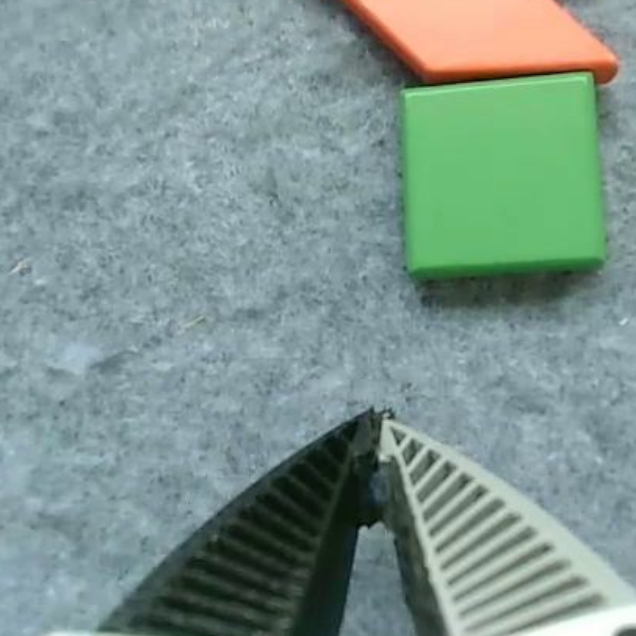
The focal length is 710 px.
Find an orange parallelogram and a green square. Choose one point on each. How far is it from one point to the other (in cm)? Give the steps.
Orange parallelogram: pixel (461, 16), depth ≈ 12.9 cm
Green square: pixel (503, 171), depth ≈ 12.5 cm
Gap across the image ≈ 3.0 cm
Depth gap = 12.9 - 12.5 = 0.4 cm
Total distance = √(gap across the image² + depth gap²) = √(3.0² + 0.4²) = 3.0 cm
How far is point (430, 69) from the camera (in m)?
0.129
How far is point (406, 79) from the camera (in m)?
0.139
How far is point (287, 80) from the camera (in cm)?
14.3
